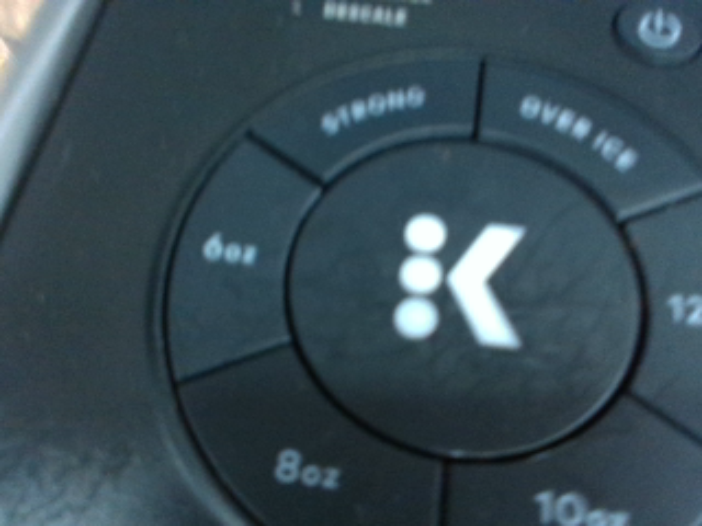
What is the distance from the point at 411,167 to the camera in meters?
0.083

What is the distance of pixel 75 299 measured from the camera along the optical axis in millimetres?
77

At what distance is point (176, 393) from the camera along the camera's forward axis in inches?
2.80

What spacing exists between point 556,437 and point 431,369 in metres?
0.014

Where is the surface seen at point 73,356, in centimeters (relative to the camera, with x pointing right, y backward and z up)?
(-3.1, -7.4, -1.0)

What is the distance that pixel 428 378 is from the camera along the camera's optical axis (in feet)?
0.234

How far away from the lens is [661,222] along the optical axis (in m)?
0.079

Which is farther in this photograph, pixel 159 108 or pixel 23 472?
pixel 159 108

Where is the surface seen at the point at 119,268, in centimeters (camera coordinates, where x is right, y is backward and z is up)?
(-2.8, -7.8, -0.1)

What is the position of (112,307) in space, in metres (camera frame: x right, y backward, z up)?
(-0.028, -0.076, -0.005)

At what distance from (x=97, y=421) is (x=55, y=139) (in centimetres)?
3.8

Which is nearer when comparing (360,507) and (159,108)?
(360,507)

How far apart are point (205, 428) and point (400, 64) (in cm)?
5.3

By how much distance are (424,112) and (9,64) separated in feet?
0.182

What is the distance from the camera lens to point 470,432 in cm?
6.9

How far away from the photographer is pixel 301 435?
0.225 ft

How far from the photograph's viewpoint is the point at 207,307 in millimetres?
75

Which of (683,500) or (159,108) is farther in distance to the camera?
(159,108)

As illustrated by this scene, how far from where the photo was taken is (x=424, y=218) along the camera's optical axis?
80mm

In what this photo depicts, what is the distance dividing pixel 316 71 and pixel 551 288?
4.3cm
